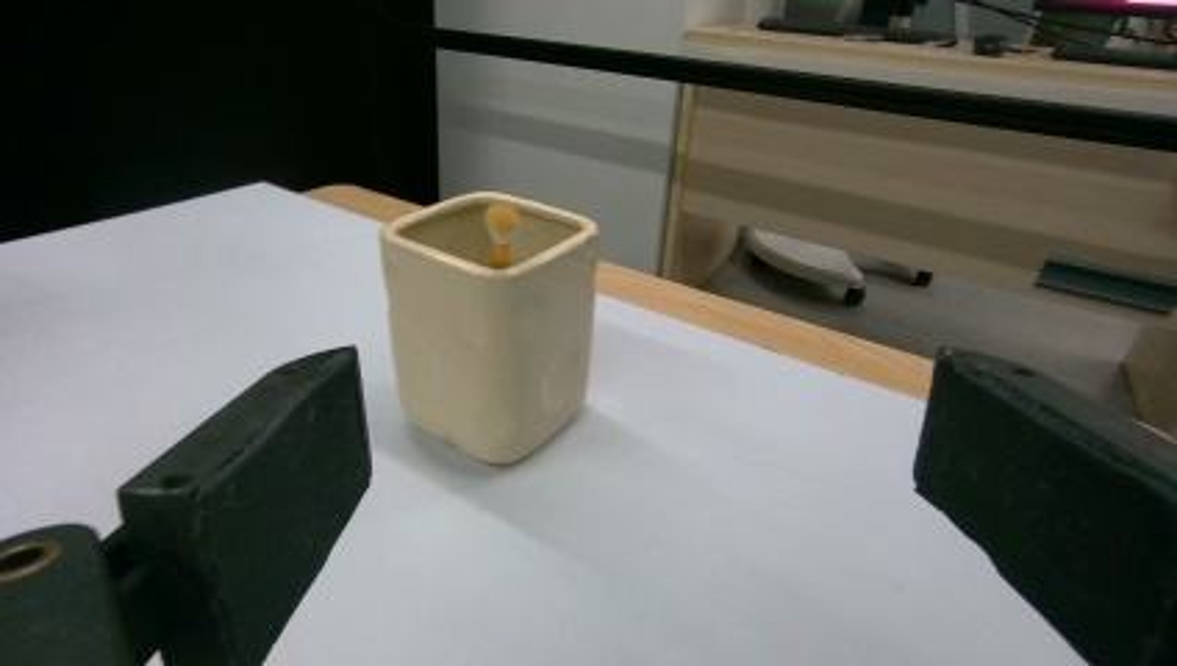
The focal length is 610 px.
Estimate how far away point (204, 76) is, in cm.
124.7
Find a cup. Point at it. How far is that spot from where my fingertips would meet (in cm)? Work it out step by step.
Where the fingertips would meet: pixel (635, 367), depth ≈ 11.2 cm
Cup: pixel (487, 326), depth ≈ 24.4 cm
Forward = object depth - fingertip depth = 24.4 - 11.2 = 13.2 cm
Right of the fingertips ≈ -4.9 cm
Down from the fingertips ≈ -0.9 cm
Distance = √(forward² + right² + down²) = √(13.2² + (-4.9)² + (-0.9)²) = 14.1 cm
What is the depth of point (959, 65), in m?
1.073
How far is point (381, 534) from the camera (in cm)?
25.5
